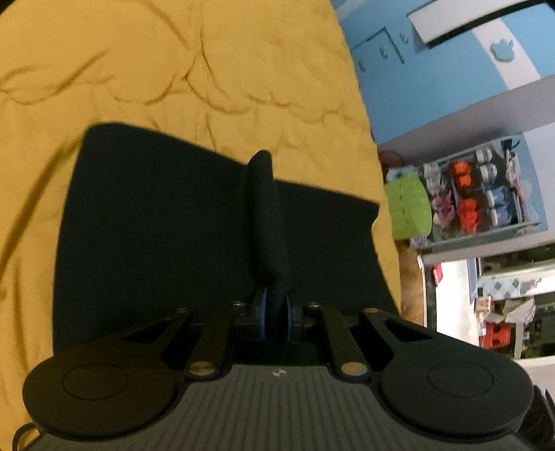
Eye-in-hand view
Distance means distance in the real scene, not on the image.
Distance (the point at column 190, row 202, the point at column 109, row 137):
0.066 m
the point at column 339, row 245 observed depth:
0.226 m
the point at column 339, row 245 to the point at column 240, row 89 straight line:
0.182 m
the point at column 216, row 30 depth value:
0.230 m
